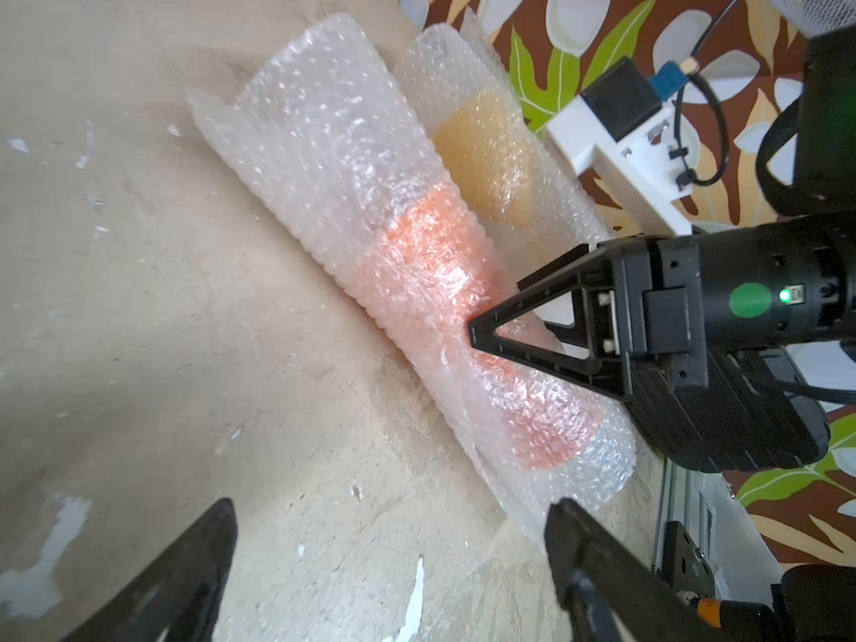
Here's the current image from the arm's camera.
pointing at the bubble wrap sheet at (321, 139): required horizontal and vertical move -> left 3.9 cm, up 8.1 cm
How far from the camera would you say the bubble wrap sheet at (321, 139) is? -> about 18.8 cm
